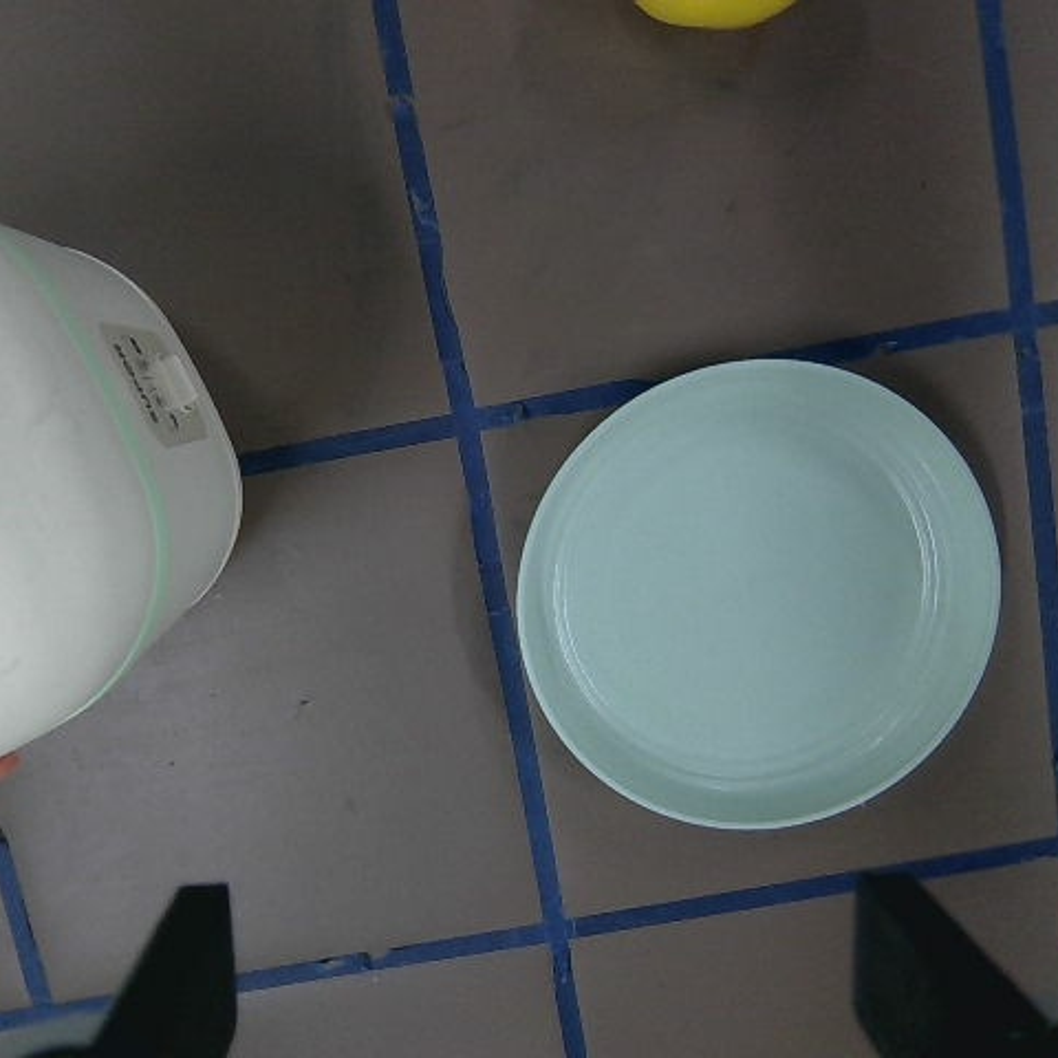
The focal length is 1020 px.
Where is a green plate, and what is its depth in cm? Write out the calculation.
Pixel: (761, 563)
Opposite edges: (519, 595), (997, 595)
Size in the image = 997 - 519 = 478 px
True size: about 20.5 cm
Distance from the camera = focal length * true size / size in the image = 1020 * 20.5 / 478 = 43.7 cm
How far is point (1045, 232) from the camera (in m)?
0.425
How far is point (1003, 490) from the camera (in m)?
0.443
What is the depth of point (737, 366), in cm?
41.4
